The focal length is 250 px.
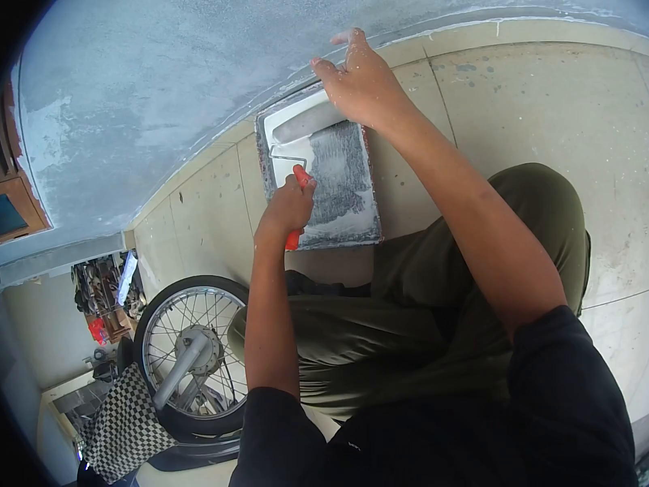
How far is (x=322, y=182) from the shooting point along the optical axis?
0.550 meters

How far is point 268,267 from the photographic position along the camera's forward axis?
0.349 metres

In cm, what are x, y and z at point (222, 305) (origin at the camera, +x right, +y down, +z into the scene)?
(-34.9, 20.5, 77.7)

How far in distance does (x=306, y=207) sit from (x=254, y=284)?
146mm

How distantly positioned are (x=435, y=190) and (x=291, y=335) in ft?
0.923

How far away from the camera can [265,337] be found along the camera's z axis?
328 mm

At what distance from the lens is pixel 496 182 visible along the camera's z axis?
0.251 meters

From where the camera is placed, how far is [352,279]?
0.593 meters

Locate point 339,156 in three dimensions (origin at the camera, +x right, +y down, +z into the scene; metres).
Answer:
(0.029, -0.188, 0.519)

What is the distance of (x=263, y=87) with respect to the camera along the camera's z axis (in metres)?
0.463

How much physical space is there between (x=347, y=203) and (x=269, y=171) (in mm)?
223

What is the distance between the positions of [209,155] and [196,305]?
514 mm

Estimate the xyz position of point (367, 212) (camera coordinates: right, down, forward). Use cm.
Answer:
(8.6, -6.3, 49.6)

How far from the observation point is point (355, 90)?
19.0cm

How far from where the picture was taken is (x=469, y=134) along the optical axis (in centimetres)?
38.9

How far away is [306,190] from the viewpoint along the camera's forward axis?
0.428 metres
